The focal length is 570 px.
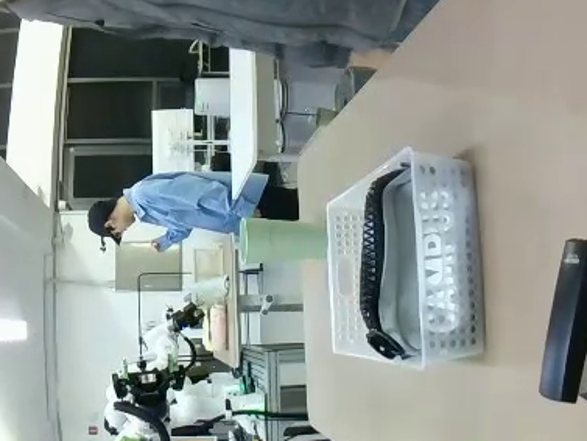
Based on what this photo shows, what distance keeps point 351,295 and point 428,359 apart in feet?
0.869

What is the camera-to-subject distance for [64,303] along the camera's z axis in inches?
201.51

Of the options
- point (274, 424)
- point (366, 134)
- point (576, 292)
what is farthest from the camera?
point (274, 424)

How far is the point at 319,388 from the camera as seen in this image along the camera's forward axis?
117.0 centimetres

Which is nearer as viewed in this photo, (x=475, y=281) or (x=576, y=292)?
(x=576, y=292)

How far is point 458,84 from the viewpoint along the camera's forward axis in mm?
602

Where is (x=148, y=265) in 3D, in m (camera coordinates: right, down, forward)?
(-1.369, 0.414, 5.245)

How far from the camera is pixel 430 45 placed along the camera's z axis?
26.18 inches

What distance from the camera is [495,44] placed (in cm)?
50.8

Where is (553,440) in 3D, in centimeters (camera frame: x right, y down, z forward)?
(23.7, 18.9, 44.6)

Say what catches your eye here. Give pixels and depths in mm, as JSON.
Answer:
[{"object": "grey strapped pouch", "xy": [399, 268], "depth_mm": 550}]

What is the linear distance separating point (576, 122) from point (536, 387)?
0.239m

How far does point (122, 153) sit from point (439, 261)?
509.7 centimetres

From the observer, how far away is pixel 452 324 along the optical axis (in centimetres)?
50.9

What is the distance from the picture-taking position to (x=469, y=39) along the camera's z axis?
1.849 ft

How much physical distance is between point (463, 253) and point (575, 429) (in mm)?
195

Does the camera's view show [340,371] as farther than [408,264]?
Yes

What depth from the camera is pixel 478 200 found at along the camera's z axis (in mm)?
578
